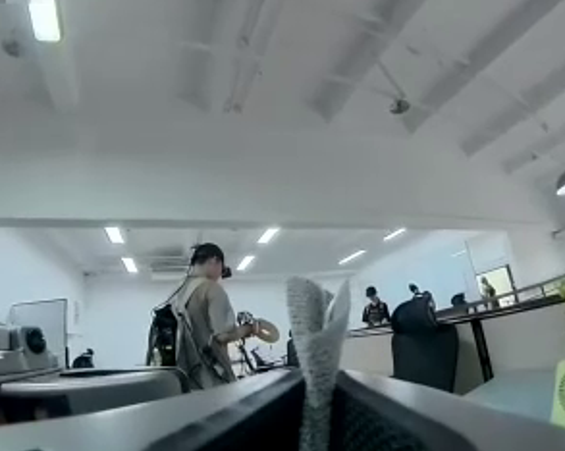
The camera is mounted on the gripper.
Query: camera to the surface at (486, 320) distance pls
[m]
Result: 1.00
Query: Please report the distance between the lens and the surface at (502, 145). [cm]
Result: 397
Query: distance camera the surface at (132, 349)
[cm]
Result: 515
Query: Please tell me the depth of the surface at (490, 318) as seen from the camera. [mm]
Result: 980
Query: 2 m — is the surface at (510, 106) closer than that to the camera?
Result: no
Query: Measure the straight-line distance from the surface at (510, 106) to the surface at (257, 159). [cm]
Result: 382
